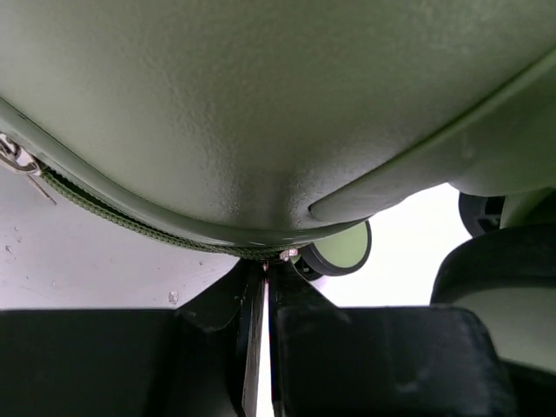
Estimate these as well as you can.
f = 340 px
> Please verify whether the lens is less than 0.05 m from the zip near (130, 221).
no
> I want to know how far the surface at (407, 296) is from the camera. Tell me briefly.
From where the picture was taken, the surface at (407, 296) is about 0.276 m away.
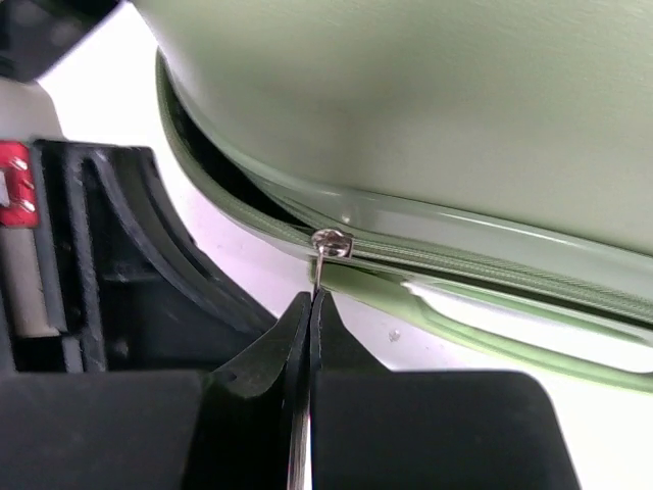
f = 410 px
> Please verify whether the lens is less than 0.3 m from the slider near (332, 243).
yes
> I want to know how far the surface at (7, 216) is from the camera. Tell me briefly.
From where the picture was taken, the surface at (7, 216) is about 0.093 m away.
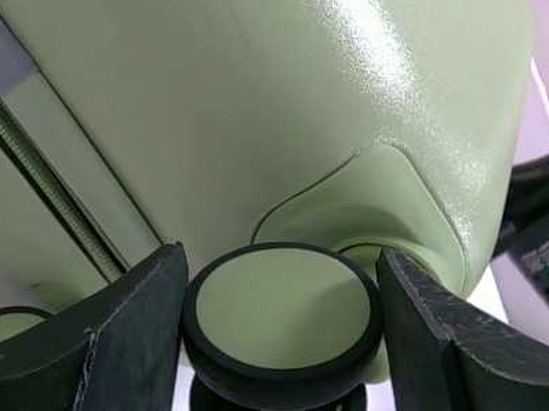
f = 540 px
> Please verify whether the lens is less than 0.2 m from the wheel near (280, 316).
yes
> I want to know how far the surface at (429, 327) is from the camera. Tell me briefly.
From where the picture was taken, the surface at (429, 327) is about 0.091 m away.
